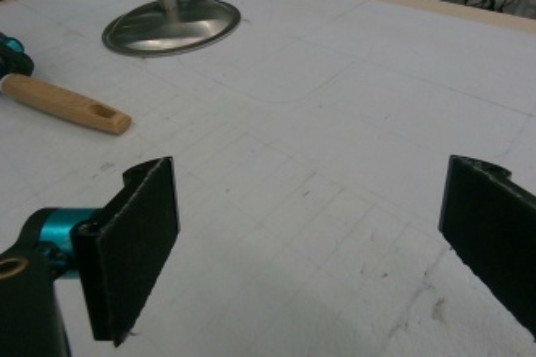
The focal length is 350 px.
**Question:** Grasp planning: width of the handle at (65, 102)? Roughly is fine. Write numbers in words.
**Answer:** Twenty-two millimetres.

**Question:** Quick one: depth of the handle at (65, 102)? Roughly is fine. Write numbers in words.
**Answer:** Two hundred fifty-three millimetres.

